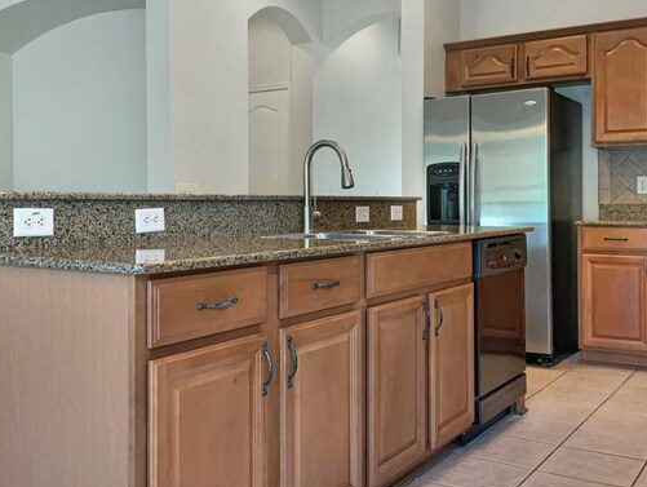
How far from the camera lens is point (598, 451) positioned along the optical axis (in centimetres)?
287

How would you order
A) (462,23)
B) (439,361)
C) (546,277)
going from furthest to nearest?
(462,23) > (546,277) > (439,361)

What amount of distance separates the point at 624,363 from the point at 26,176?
4748mm

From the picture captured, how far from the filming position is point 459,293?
274 centimetres

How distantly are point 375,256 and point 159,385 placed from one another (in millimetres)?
948

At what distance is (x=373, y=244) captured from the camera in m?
2.17

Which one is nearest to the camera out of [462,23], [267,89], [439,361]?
[439,361]

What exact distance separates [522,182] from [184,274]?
3332mm

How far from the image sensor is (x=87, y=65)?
5.69 m

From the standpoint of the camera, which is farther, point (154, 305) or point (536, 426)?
point (536, 426)

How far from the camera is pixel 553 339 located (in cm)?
448

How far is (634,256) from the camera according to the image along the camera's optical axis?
423 centimetres

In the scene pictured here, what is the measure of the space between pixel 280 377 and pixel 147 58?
2.89 m

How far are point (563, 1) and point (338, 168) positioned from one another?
7.57 feet

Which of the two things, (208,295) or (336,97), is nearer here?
(208,295)

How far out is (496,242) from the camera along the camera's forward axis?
3065 mm

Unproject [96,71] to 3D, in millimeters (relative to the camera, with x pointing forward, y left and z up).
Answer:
(5648, 1784, 1346)

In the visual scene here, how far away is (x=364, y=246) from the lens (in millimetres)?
2125

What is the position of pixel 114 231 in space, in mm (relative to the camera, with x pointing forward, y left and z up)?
(2036, 596, 33)

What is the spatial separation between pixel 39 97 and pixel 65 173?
2.23ft

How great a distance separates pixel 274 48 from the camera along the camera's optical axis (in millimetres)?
6361

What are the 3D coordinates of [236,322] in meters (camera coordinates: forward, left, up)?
(1.63, 0.20, -0.18)

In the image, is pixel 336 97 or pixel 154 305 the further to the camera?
pixel 336 97
